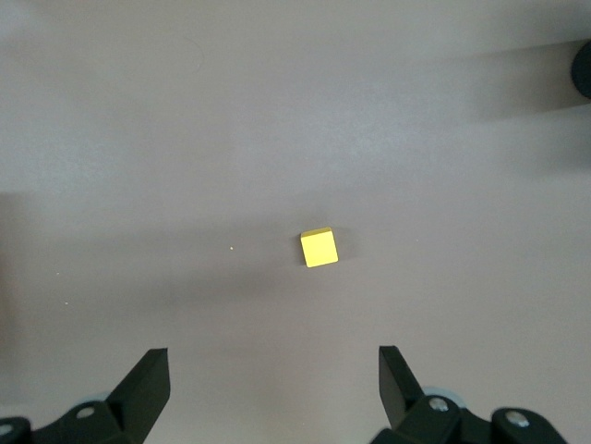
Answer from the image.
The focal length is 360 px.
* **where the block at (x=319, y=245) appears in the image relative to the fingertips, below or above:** above
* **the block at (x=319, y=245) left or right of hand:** right
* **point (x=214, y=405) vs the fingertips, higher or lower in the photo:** lower
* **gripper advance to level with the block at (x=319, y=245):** 394 mm
